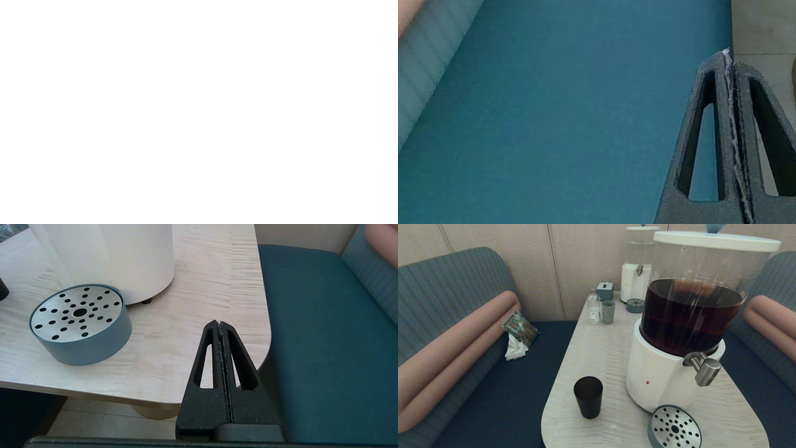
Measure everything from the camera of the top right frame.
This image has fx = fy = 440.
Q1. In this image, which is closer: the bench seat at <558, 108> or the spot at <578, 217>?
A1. spot at <578, 217>

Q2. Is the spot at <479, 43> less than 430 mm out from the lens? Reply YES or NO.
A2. NO

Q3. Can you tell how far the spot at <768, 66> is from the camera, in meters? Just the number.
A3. 1.384

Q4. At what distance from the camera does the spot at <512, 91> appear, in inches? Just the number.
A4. 32.1

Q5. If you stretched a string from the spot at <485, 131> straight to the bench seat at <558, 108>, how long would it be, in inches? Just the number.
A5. 4.8

